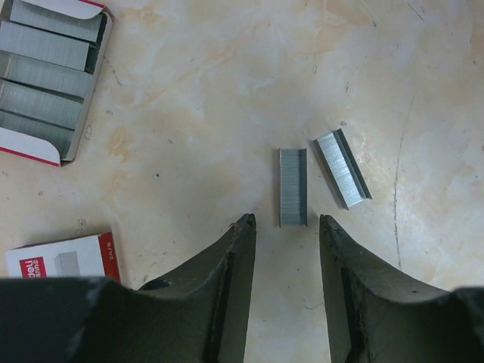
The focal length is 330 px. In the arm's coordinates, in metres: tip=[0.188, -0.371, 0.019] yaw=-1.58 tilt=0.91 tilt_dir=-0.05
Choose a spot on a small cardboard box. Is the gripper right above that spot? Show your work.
Small cardboard box: pixel (77, 257)
Spot straight below the gripper: (286, 223)
Error right in the picture: about -0.089 m
Error up in the picture: about -0.014 m
Picture right, in the arm's axes = (cos(yaw), sin(yaw)) = (cos(-1.58), sin(-1.58)) = (-0.009, -1.000)
Picture up, in the arm's axes = (-sin(yaw), cos(yaw)) = (1.000, -0.009)
Move = error right * picture right + error up * picture up = -0.089 * (-0.009, -1.000) + (-0.014) * (1.000, -0.009) = (-0.013, 0.089) m
Target = tip + move = (0.188, -0.371) + (-0.013, 0.089) = (0.175, -0.282) m
Length of the move = sqrt((-0.013)^2 + 0.089^2) = 0.090 m
Lined up (within 0.02 m)? 0.090 >= 0.02, so no
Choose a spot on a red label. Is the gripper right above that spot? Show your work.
Red label: pixel (32, 266)
Spot straight below the gripper: (286, 223)
Error right in the picture: about -0.107 m
Error up in the picture: about -0.018 m
Picture right, in the arm's axes = (cos(yaw), sin(yaw)) = (cos(-1.58), sin(-1.58)) = (-0.009, -1.000)
Picture up, in the arm's axes = (-sin(yaw), cos(yaw)) = (1.000, -0.009)
Move = error right * picture right + error up * picture up = -0.107 * (-0.009, -1.000) + (-0.018) * (1.000, -0.009) = (-0.017, 0.107) m
Target = tip + move = (0.188, -0.371) + (-0.017, 0.107) = (0.171, -0.264) m
Length of the move = sqrt((-0.017)^2 + 0.107^2) = 0.108 m
Lined up (within 0.02 m)? 0.108 >= 0.02, so no
